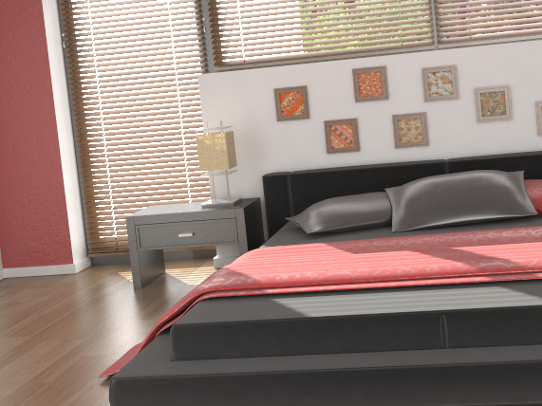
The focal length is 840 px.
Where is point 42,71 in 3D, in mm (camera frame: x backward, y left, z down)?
(-5468, 1463, -846)

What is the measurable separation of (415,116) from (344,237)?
3.63 ft

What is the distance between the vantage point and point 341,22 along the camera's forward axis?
5.18 m

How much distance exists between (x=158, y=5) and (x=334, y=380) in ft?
11.2

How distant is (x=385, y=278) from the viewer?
309 centimetres

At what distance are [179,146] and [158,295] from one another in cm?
123

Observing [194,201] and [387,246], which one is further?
[194,201]

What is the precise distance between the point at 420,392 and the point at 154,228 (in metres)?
2.58

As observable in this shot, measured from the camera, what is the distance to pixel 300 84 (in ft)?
16.4

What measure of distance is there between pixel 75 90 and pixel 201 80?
0.99 meters

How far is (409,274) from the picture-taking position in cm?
308

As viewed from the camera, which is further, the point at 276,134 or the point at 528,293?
the point at 276,134

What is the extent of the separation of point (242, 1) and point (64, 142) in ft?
4.89

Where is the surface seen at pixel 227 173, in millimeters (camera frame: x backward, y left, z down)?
(-4974, 254, -177)

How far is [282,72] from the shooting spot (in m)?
5.02

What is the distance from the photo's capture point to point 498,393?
8.38ft

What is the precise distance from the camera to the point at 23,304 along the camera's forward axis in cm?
489

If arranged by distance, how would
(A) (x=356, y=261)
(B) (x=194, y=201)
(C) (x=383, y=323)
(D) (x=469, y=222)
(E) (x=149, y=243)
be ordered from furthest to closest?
(B) (x=194, y=201) → (E) (x=149, y=243) → (D) (x=469, y=222) → (A) (x=356, y=261) → (C) (x=383, y=323)

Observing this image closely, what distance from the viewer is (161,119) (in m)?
5.52

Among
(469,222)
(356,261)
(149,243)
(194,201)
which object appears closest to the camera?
(356,261)

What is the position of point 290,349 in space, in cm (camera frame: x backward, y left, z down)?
(-284, -7, 49)

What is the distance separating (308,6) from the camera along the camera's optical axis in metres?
5.26

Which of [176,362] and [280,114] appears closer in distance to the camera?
[176,362]
